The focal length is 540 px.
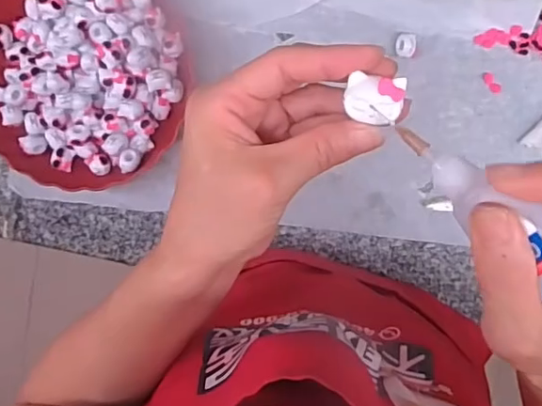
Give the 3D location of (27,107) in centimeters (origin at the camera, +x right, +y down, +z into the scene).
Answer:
(-27.3, -10.7, 62.5)

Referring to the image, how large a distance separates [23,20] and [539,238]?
598 mm

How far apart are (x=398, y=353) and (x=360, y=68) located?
0.204 metres

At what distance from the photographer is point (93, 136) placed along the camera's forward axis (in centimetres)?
61.6

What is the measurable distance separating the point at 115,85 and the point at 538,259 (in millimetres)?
484

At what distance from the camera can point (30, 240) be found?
0.665 meters

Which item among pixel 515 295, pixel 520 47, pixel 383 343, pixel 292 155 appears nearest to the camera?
pixel 515 295

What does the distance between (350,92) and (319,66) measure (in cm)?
1.8

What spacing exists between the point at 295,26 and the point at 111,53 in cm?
19.8

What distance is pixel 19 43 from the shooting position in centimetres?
61.7

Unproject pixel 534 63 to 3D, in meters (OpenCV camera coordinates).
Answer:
(0.282, -0.150, 0.569)

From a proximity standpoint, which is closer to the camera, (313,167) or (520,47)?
(313,167)

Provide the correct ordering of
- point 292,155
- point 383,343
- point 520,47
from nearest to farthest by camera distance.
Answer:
point 292,155 < point 383,343 < point 520,47

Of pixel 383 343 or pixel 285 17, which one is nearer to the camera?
pixel 383 343

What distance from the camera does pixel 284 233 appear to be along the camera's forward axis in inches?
24.74

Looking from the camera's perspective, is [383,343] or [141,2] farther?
[141,2]

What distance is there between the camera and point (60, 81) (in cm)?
58.4

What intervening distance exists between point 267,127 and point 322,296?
0.693 feet

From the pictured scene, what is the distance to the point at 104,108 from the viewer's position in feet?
1.966

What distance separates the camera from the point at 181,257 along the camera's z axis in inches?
10.03

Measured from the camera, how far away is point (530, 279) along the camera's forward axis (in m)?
0.192

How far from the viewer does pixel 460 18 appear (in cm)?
57.6

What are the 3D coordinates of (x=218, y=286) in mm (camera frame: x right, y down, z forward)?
(-27, 43, 281)
